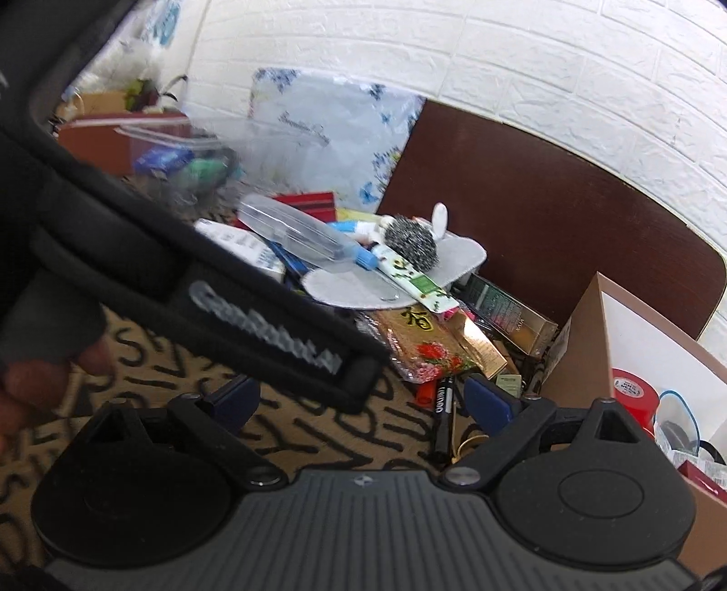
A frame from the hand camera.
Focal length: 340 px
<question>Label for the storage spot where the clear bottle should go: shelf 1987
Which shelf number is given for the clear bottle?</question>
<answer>Shelf 1987</answer>
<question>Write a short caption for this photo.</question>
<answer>A gripper reaches over a pile of assorted household items on a patterned cloth.</answer>
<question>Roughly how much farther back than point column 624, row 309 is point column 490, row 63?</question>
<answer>Approx. 9.2 cm</answer>
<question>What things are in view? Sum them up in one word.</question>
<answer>Clutter</answer>
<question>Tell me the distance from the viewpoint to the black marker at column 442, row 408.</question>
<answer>Approx. 23.9 cm</answer>
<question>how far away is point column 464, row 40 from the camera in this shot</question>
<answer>Approx. 38.6 cm</answer>
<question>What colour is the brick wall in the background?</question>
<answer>White</answer>
